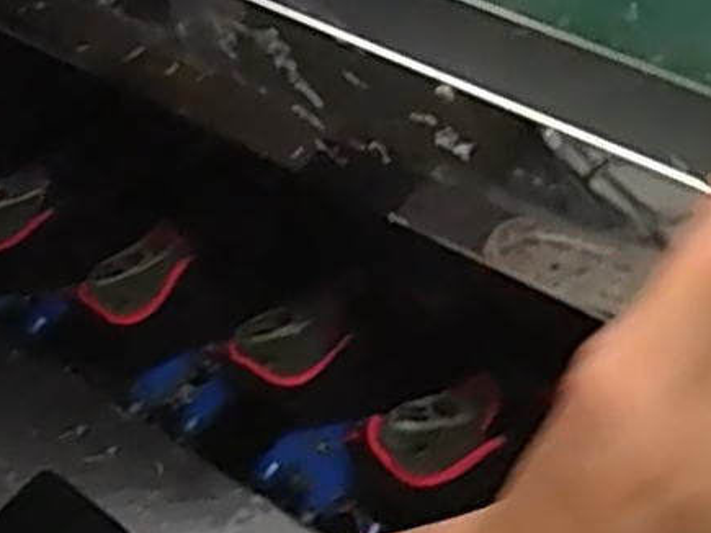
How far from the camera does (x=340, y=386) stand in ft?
2.430

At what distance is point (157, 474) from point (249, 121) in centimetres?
27.7

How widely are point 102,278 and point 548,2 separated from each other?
38.2cm

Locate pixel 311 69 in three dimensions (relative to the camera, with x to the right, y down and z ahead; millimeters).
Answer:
(-17, -76, 437)

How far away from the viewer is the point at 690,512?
0.233 metres

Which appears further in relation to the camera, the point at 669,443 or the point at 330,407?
the point at 330,407

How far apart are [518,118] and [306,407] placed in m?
0.386

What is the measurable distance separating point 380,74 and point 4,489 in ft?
1.262

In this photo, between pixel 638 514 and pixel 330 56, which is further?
pixel 330 56

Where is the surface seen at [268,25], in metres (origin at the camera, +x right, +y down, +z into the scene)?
(-0.033, -0.092, 0.429)

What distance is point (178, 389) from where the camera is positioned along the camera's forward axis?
2.459 feet

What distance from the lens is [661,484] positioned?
232 mm

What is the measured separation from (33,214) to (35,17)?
24.5 centimetres

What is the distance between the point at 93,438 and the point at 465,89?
0.383 metres

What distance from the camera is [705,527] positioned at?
0.235m

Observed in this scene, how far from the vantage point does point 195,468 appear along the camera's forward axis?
0.671m

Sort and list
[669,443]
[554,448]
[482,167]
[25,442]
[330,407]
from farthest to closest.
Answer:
[330,407] > [25,442] > [482,167] > [554,448] > [669,443]

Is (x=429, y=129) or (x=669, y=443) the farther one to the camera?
(x=429, y=129)

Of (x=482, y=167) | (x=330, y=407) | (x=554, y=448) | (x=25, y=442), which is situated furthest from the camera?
(x=330, y=407)

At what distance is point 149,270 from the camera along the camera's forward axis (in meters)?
0.722

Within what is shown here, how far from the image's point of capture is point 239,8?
435 mm

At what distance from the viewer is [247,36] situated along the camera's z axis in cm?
43.4

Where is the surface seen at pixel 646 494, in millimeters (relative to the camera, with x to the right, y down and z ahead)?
(58, 46, 234)
